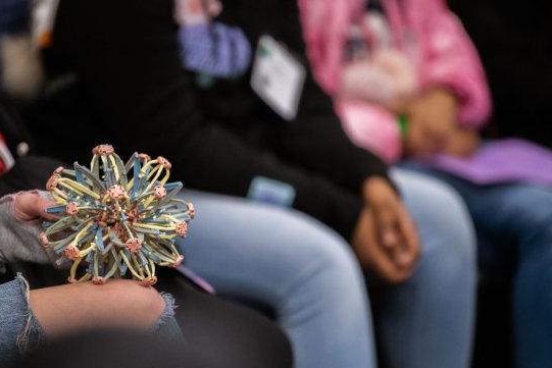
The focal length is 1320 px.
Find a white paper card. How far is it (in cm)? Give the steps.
Pixel: (278, 77)
Edge pixels: (264, 35), (290, 119)
Size in pixels = √((290 − 264)² + (119 − 35)²) = 88 px
Real size ≈ 10.5 cm
Depth = focal length × real size ÷ size in pixels = 1320 × 10.5 ÷ 88 = 157.5 cm
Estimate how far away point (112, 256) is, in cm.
80.4
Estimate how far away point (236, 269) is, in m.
1.25
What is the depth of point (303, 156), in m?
1.58
